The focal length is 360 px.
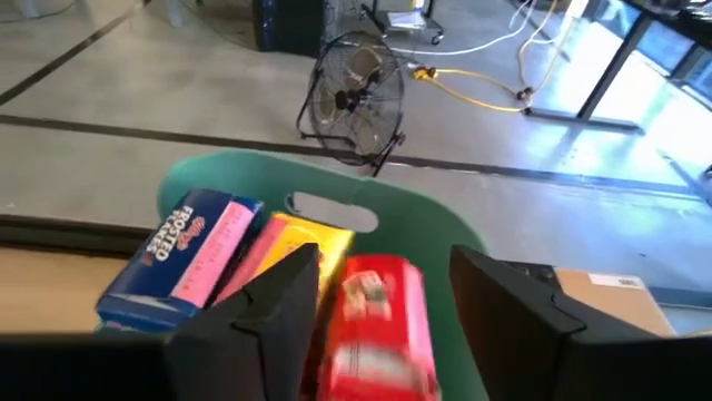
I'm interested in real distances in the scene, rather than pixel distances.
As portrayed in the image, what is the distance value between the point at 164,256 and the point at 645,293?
1.324ft

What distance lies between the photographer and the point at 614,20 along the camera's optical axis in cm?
376.2

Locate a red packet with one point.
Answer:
(373, 323)

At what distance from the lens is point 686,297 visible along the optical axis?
4.726 feet

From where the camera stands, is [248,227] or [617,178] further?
[617,178]

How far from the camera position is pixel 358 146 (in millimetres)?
1500

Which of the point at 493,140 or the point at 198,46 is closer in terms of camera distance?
the point at 493,140

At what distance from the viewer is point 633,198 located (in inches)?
73.27

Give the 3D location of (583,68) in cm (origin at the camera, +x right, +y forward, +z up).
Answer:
(193.0, 302.2, 109.6)

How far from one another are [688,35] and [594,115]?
3.802ft

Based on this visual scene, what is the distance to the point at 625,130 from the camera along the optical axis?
2398mm

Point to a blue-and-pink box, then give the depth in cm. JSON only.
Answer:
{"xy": [183, 256], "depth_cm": 15.0}

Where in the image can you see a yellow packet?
(300,241)

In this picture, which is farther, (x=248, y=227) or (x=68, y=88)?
(x=68, y=88)

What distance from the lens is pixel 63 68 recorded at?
207.4 centimetres

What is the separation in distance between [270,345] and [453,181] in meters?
1.789

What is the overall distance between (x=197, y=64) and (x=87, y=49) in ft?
2.247

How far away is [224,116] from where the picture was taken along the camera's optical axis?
6.366ft

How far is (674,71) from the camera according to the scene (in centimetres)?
306.9

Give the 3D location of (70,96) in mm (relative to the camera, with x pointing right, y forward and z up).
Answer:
(-1503, 1897, 541)
